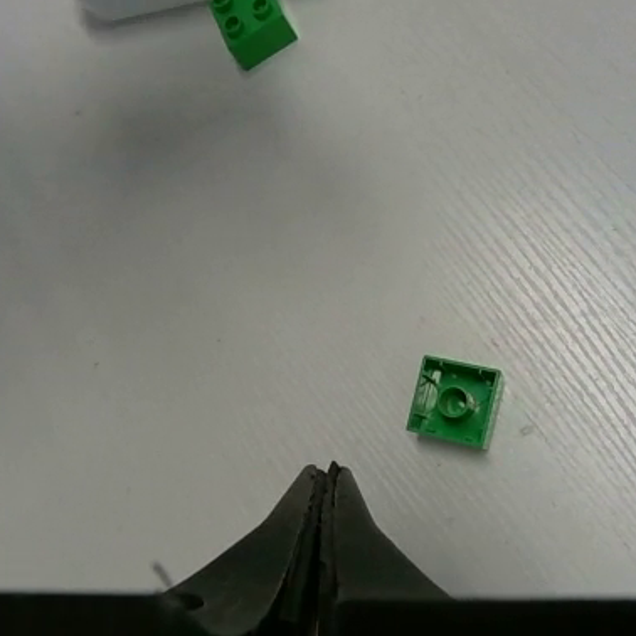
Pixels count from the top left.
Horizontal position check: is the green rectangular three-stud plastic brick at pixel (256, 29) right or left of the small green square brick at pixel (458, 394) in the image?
Left.
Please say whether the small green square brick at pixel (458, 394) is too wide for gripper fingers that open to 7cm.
No.
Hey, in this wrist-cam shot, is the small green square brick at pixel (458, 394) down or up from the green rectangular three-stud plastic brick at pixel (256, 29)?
Down.
